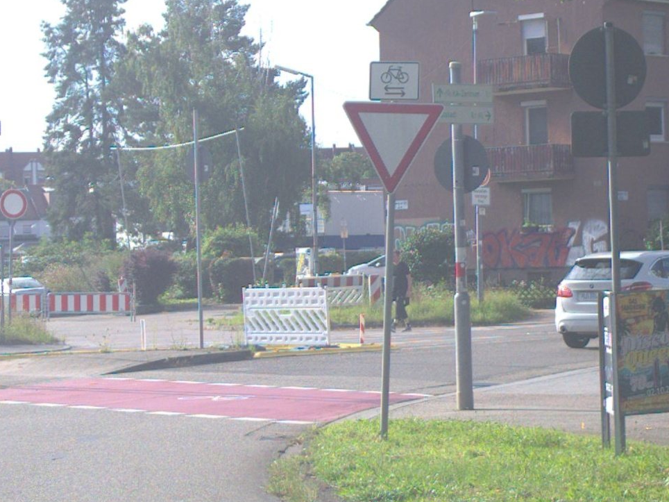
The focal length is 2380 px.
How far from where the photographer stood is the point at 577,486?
49.2 ft

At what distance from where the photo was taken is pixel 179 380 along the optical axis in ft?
102

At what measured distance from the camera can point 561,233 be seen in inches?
3001

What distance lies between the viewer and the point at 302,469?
17300 mm

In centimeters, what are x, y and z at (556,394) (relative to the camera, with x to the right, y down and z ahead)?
(251, 160, 2692)

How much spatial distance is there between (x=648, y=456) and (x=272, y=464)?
9.90 feet

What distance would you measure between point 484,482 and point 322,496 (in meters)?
1.06

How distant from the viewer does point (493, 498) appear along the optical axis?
14158 millimetres

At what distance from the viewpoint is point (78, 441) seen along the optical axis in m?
21.0

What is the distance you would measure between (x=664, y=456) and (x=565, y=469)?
1363mm

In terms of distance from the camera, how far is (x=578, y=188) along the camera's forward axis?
7576cm

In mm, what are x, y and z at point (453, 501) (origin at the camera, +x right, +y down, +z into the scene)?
(708, 1483, 14191)

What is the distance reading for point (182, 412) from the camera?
24913mm

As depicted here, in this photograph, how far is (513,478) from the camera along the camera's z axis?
1535cm

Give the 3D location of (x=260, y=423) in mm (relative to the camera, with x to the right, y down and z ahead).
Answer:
(-714, 1655, 23027)
